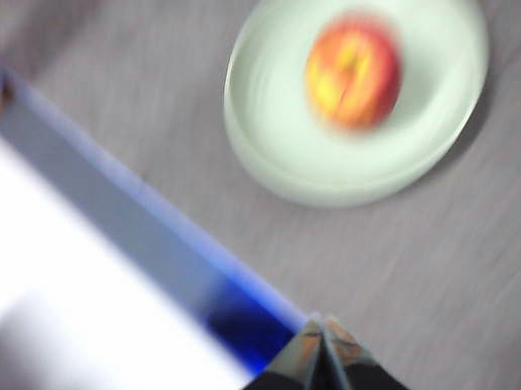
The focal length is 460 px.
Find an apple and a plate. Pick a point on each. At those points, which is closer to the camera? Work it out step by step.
Apple: at (352, 76), depth ≈ 31.1 cm
Plate: at (313, 162), depth ≈ 36.5 cm
Comparison: 31.1 < 36.5
Closer: apple
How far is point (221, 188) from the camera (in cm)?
37.9
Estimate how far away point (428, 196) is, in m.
0.35
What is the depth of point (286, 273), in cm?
35.0
